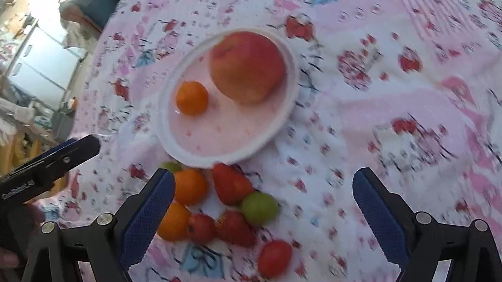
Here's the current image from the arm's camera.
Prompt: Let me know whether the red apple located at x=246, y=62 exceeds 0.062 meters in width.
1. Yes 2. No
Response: 1.

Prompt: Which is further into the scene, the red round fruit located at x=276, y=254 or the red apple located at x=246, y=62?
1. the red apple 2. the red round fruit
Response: 1.

